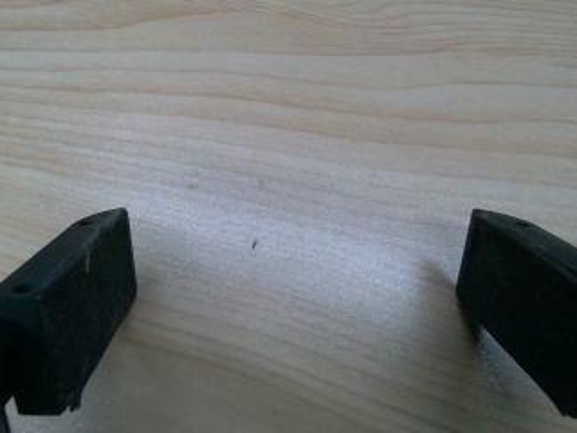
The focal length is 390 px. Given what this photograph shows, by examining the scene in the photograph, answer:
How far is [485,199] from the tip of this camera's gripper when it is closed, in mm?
56

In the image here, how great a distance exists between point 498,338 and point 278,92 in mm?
93

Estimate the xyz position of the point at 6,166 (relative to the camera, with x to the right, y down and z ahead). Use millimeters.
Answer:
(-85, -15, 111)

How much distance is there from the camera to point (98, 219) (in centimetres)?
7.9

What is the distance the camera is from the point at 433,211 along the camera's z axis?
113 millimetres

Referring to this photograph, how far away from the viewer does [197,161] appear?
11.6 centimetres

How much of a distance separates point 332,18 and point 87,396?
0.474ft

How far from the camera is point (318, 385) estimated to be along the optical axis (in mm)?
90

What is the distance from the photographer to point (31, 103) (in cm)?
12.2

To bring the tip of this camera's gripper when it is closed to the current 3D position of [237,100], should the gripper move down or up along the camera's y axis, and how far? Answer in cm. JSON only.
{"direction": "up", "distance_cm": 4.4}

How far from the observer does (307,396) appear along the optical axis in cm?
8.9

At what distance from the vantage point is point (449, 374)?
0.093 meters

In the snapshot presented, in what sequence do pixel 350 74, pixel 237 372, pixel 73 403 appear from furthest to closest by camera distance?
pixel 350 74 > pixel 237 372 > pixel 73 403

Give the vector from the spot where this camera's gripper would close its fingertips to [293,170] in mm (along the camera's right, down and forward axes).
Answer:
(0, -20, 4)

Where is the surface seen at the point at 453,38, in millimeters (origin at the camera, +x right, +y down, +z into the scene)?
(60, -65, 146)

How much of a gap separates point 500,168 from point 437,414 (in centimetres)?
7.3

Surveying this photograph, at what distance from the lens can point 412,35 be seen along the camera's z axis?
0.146 metres

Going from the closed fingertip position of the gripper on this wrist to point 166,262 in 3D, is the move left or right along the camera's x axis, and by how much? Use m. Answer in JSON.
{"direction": "left", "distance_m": 0.033}

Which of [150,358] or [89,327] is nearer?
[89,327]

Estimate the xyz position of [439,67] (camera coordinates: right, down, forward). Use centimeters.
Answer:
(5.2, -5.1, 13.9)

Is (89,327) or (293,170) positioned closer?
(89,327)

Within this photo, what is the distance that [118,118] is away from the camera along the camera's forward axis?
0.398 feet

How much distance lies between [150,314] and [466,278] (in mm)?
75

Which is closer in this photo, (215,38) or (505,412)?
(505,412)

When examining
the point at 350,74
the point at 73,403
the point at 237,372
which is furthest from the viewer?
the point at 350,74

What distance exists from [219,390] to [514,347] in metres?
0.061

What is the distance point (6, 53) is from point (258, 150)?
10.0 cm
